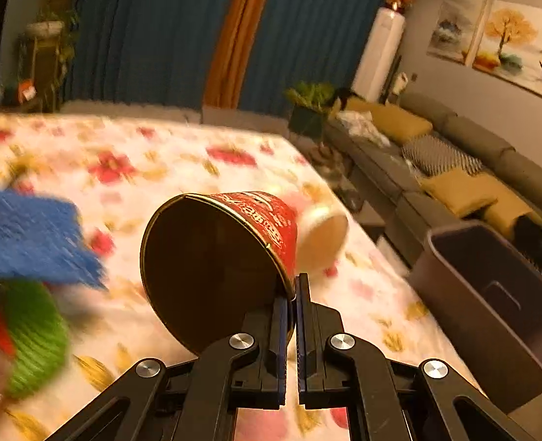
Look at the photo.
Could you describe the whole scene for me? A dark gripper reaches over a table covered with a pale, floral-patterned cloth, with a red cup on its side just beyond the gripper and another rounded, pale-rimmed item behind it. Blue and green items sit at the left edge, and a dark open bin is on the right. In the background there is a grey sofa with mustard-yellow cushions, blue and orange-brown curtains, and pictures on the wall.
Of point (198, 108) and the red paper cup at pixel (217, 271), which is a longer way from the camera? Point (198, 108)
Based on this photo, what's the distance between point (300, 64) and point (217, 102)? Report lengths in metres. 0.95 metres
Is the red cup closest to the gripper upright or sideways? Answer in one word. Sideways
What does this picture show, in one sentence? It shows a dark gripper at a red cup lying on its side over a flower-patterned tablecloth in a living room.
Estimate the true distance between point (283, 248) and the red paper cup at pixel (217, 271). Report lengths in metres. 0.06 metres
